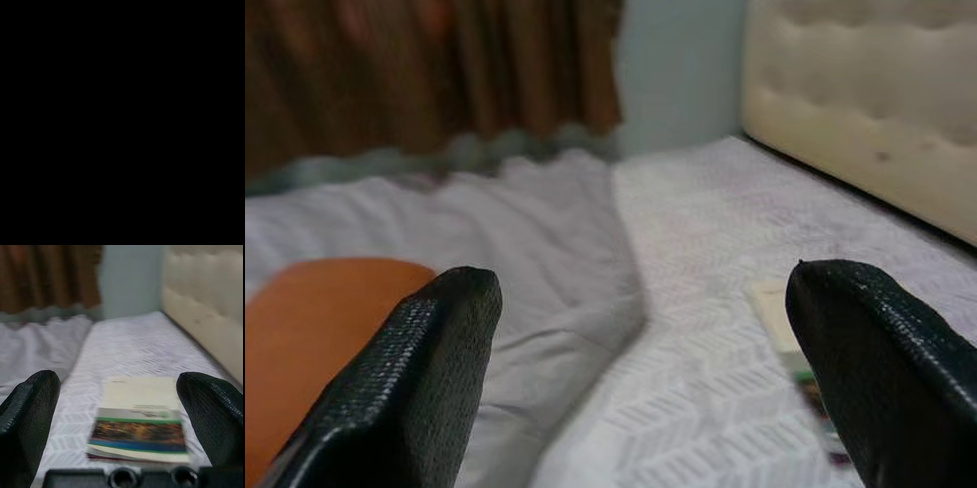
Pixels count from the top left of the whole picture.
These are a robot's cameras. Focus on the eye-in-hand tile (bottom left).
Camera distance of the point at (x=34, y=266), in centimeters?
I'd estimate 97.9 centimeters.
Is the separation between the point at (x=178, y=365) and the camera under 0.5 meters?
No
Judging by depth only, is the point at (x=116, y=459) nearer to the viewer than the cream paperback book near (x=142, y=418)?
Yes
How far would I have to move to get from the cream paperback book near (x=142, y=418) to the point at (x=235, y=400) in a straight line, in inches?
Estimated: 17.3 inches.
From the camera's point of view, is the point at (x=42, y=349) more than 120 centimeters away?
No
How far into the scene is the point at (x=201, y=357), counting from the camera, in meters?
That's 0.730 meters.
